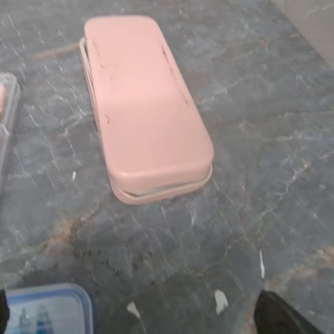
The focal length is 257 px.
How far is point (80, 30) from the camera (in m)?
0.269
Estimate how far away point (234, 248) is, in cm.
15.6
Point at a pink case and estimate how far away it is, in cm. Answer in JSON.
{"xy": [147, 104], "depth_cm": 18.3}
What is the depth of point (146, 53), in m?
0.212
